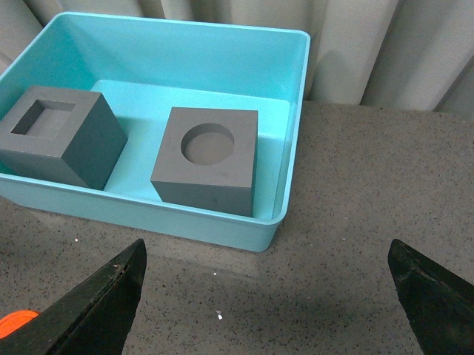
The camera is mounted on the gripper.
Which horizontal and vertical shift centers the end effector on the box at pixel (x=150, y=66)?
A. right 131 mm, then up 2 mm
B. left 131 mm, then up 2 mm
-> B. left 131 mm, then up 2 mm
